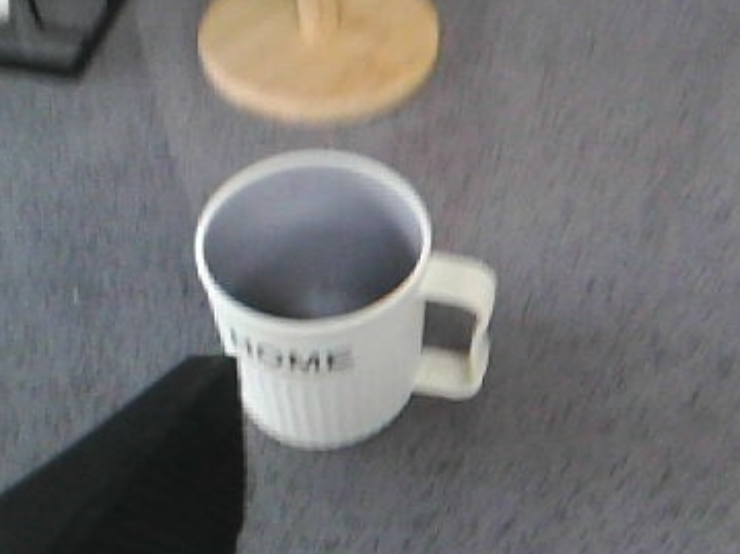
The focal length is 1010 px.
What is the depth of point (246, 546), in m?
0.392
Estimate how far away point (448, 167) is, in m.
0.525
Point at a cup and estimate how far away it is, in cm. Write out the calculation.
Pixel: (287, 215)
Opposite edges: (303, 151), (394, 416)
Apparent size = √((394 − 303)² + (416 − 151)²) = 280 px
Actual size ≈ 11.7 cm
Depth = focal length × actual size / apparent size = 1010 × 11.7 / 280 = 42.2 cm
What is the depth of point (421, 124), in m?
0.544
